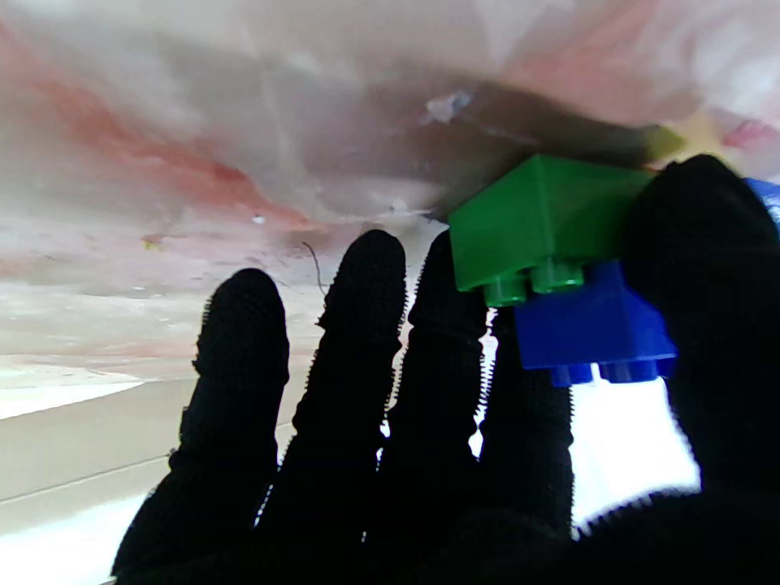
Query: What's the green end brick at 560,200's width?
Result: 22mm.
